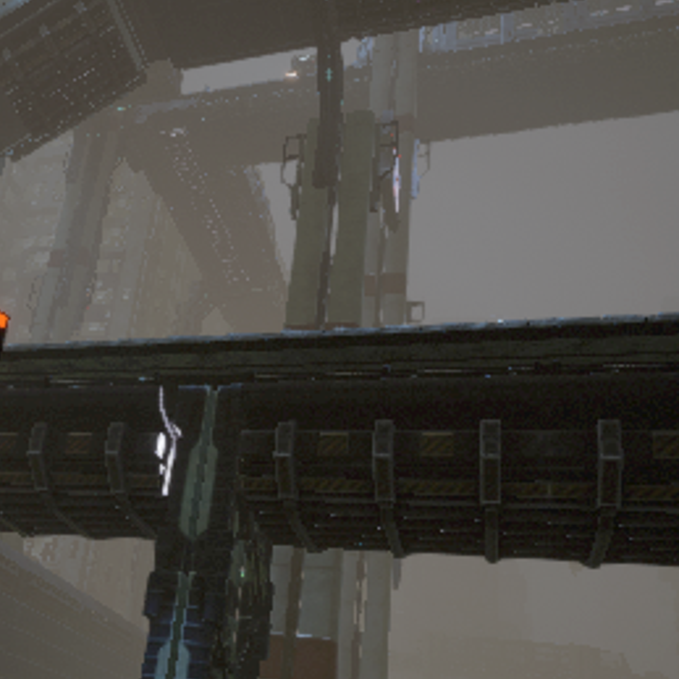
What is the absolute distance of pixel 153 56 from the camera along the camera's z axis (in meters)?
30.7

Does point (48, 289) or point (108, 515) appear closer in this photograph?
point (108, 515)

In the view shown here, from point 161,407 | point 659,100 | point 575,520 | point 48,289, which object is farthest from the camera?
point 659,100

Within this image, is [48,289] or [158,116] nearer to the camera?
[48,289]

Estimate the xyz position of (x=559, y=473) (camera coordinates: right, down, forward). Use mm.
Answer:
(2621, 1753, 11336)

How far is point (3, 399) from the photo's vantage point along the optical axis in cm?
1273

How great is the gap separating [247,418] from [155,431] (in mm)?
1567

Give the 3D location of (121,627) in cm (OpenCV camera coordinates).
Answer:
(-1070, 1428, 3892)

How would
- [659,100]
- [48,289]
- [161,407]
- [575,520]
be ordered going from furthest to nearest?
[659,100] > [48,289] > [161,407] > [575,520]

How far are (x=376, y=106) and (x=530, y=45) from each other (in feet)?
26.5

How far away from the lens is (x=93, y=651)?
34627mm

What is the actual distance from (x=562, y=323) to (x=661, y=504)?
8.35 ft

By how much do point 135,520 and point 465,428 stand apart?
5.18m

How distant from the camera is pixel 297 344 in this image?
11846 millimetres

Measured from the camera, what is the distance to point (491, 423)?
11.4 meters

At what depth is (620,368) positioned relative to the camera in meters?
11.5

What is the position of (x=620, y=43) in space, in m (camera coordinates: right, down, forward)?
(12.25, -13.45, 45.16)

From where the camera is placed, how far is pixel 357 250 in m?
26.1

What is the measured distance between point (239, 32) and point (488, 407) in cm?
2098

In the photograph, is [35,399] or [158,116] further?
[158,116]

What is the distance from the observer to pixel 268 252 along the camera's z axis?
6045cm

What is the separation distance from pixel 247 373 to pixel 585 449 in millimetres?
4663

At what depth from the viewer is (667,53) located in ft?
148
